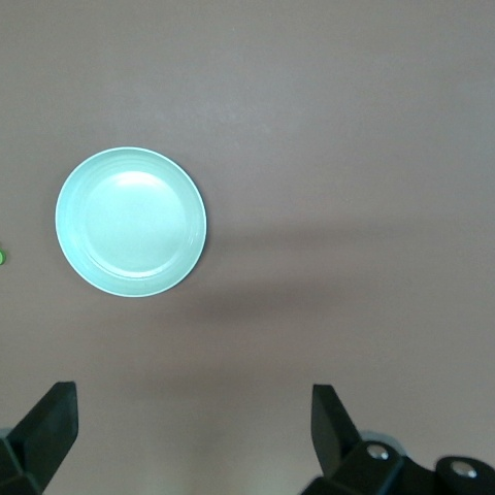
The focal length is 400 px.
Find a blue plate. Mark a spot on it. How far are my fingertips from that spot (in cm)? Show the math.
Where the fingertips would meet: at (199, 394), depth: about 16.4 cm
Blue plate: at (130, 210), depth: about 54.0 cm
Forward = object depth - fingertip depth = 54.0 - 16.4 = 37.6 cm
Right of the fingertips: about -11.8 cm
Down from the fingertips: about -11.1 cm
Total distance = sqrt(forward^2 + right^2 + down^2) = sqrt(37.6^2 + (-11.8)^2 + (-11.1)^2) = 40.9 cm
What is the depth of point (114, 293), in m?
0.541
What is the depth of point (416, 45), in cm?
49.4
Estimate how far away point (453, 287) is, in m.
0.547
